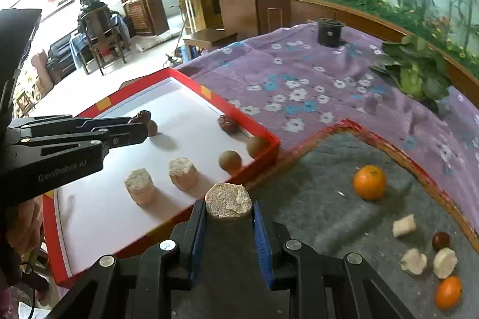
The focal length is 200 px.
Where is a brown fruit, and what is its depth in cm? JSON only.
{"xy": [230, 161], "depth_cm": 19.3}
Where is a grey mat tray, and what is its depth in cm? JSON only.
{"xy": [230, 309], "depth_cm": 12.0}
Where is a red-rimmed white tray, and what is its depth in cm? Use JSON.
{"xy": [93, 219], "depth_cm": 17.8}
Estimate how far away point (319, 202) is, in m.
0.168
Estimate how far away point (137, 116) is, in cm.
17.6
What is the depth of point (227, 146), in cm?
22.5
